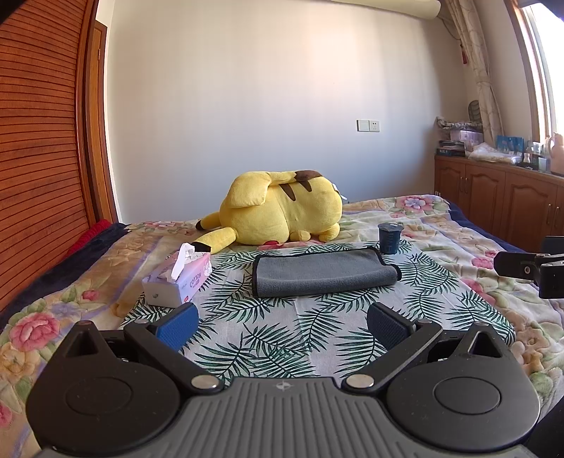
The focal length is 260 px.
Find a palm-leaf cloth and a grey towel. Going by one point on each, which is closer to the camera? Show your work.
Palm-leaf cloth: at (282, 338), depth: about 37.2 cm
Grey towel: at (324, 273), depth: about 54.2 cm
Compare the depths: 37.2 < 54.2
Closer to the camera: palm-leaf cloth
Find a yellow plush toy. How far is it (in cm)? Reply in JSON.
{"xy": [279, 208], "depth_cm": 78.3}
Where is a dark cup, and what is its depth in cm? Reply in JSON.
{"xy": [390, 239], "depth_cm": 62.0}
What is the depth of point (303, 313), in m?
0.43
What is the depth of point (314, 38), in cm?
141.4
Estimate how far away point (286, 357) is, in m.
0.33
